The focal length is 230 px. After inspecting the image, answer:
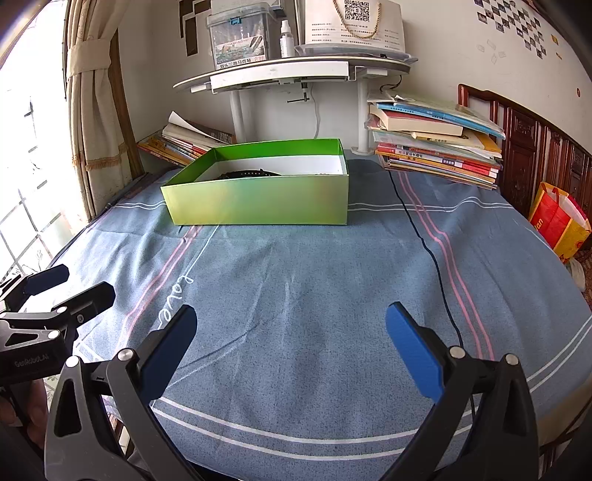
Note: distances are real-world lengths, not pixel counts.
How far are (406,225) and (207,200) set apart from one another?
0.284 meters

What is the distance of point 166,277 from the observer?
251 millimetres

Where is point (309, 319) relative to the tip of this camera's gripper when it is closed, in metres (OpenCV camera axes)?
(0.014, 0.035, 0.067)

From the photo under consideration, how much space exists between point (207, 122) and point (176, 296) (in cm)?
62.8

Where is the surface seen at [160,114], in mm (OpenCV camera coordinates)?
(-456, -433, 602)

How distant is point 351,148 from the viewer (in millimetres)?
606

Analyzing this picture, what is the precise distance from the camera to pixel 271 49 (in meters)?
0.381

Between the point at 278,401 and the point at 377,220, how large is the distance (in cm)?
26.2

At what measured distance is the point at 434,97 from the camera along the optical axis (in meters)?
0.478

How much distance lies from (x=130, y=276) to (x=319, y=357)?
0.266m

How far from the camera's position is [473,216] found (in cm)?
28.4

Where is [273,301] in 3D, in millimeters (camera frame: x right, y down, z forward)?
(-19, 60, 217)

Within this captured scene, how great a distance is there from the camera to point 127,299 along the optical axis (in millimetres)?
220

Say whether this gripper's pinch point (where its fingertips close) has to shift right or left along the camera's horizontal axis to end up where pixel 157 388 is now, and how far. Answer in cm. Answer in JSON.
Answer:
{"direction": "left", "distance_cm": 5.1}

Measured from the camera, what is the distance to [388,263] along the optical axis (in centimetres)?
24.2

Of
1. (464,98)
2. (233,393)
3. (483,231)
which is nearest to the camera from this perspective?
(233,393)

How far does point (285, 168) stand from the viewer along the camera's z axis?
0.452m

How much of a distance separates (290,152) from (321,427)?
452 mm

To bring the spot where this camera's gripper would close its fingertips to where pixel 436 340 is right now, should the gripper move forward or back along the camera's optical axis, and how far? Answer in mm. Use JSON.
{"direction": "back", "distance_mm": 59}

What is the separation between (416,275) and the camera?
0.220 metres

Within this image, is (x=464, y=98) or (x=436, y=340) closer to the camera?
(x=436, y=340)

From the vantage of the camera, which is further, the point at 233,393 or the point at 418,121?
the point at 418,121

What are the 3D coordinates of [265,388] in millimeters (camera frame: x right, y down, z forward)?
(-21, 113, 147)

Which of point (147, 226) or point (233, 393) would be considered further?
point (147, 226)

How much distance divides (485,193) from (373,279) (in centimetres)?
36.9

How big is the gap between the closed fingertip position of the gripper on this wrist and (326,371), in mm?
74

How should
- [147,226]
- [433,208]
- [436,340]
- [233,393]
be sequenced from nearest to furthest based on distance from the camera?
[436,340]
[233,393]
[433,208]
[147,226]
